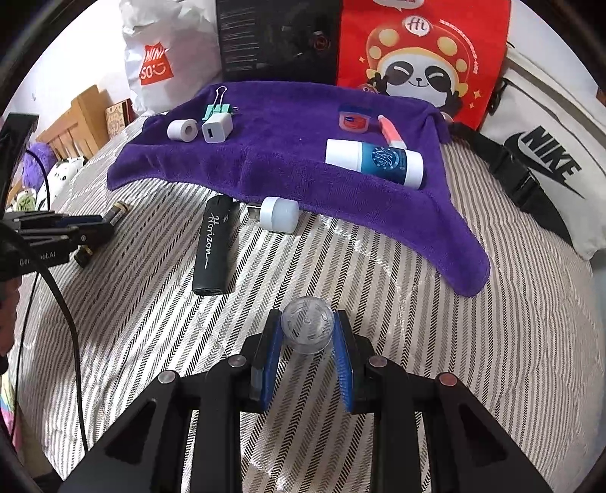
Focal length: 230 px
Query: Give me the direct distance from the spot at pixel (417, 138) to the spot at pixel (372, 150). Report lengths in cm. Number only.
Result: 11.6
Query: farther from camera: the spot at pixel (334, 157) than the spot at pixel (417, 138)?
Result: no
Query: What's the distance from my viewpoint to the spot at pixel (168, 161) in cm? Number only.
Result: 17.7
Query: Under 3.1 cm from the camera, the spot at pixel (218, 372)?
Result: no
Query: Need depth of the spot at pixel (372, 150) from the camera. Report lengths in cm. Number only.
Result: 15.3
